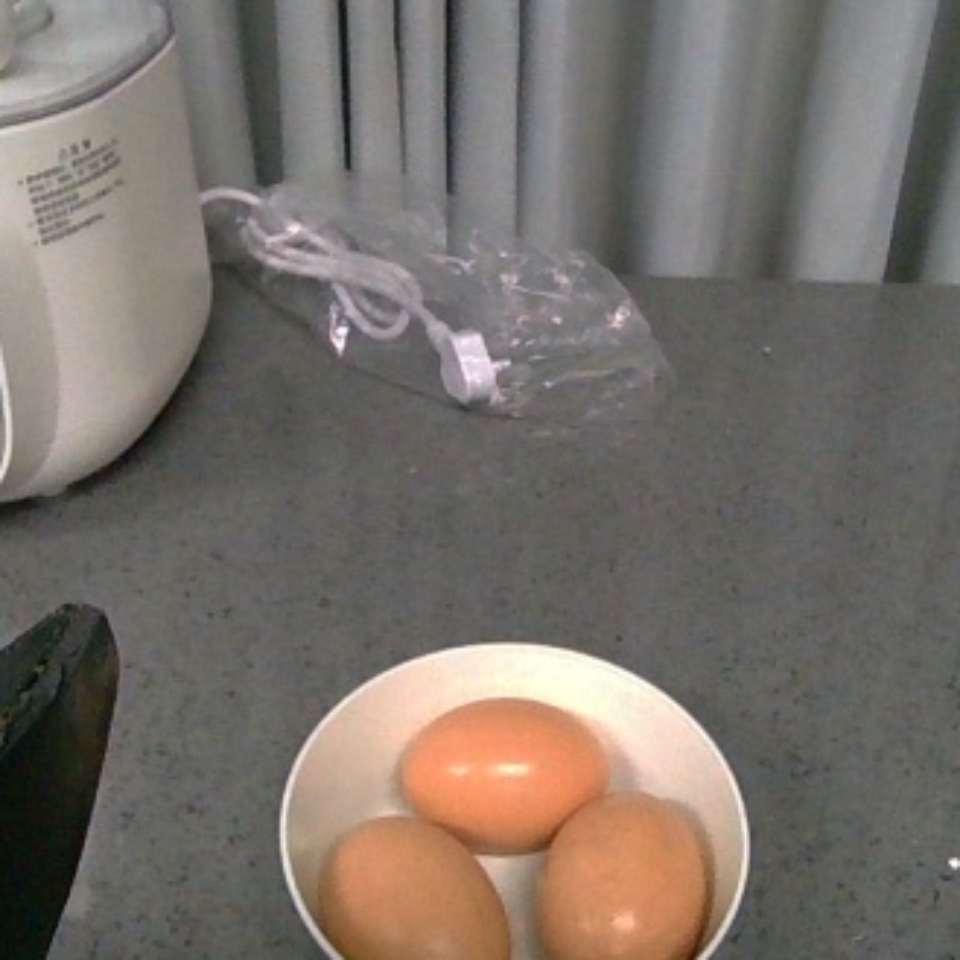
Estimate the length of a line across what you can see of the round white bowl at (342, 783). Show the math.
Actual size: about 11.6 cm
Opposite edges: (281, 854), (748, 854)
Size in the image = 748 - 281 = 467 px
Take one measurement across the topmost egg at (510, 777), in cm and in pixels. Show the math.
Actual size: about 4.4 cm
Opposite edges: (451, 712), (556, 829)
Size in the image = sqrt((556 - 451)^2 + (829 - 712)^2) = 157 px
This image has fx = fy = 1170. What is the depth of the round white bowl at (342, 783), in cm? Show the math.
Distance = focal length * actual size / size in the image = 1170 * 11.6 / 467 = 29.1 cm
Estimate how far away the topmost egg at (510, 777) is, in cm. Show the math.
Distance = focal length * actual size / size in the image = 1170 * 4.4 / 157 = 32.8 cm
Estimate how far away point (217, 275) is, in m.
0.661
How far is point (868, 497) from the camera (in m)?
0.493
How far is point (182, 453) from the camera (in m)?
0.510
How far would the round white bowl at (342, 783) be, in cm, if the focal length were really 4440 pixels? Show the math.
Distance = focal length * actual size / size in the image = 4440 * 11.6 / 467 = 110.3 cm
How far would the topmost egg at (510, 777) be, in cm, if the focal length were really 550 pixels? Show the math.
Distance = focal length * actual size / size in the image = 550 * 4.4 / 157 = 15.4 cm
